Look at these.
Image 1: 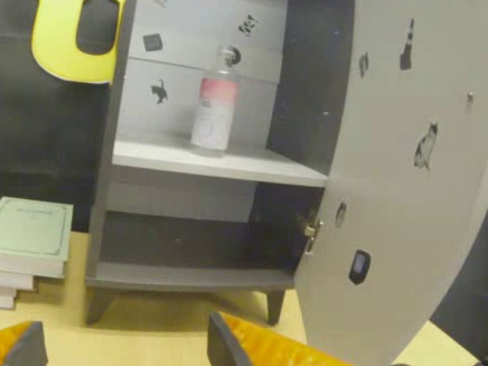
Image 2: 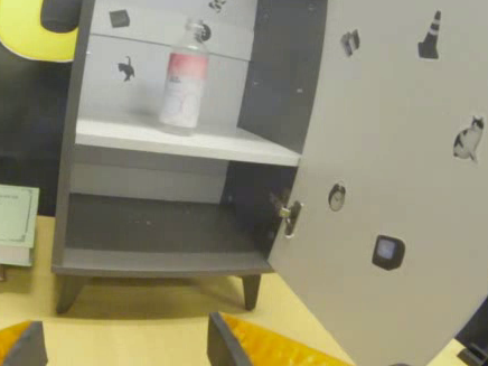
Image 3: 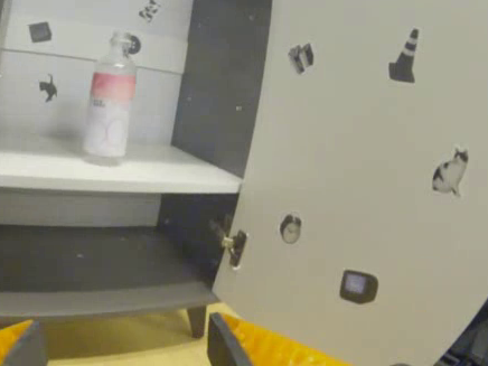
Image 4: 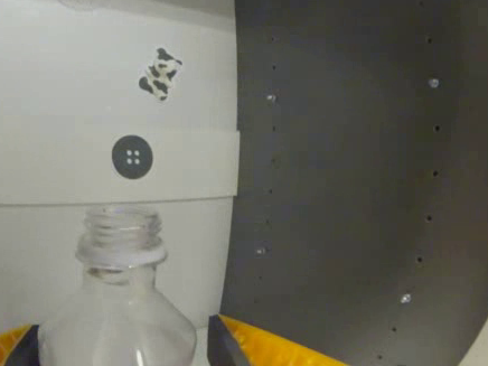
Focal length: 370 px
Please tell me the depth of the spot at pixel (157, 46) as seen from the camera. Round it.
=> 13 inches
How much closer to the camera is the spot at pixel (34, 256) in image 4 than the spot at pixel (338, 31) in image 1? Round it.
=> 14 inches
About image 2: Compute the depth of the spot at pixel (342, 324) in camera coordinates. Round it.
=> 18 inches
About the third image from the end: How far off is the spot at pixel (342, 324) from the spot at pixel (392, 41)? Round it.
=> 17 inches
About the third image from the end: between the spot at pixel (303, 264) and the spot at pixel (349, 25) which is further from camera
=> The spot at pixel (303, 264)
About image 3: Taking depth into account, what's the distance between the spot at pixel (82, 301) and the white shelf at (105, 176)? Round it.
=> 9 inches
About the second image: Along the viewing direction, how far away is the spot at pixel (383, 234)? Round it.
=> 17 inches
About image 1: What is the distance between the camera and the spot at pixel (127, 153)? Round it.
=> 20 inches
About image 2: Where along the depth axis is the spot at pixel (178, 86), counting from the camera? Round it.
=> 22 inches
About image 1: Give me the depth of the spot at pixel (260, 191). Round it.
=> 35 inches
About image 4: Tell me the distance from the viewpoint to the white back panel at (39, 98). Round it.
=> 10 inches
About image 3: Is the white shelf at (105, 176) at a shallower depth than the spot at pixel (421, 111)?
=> No
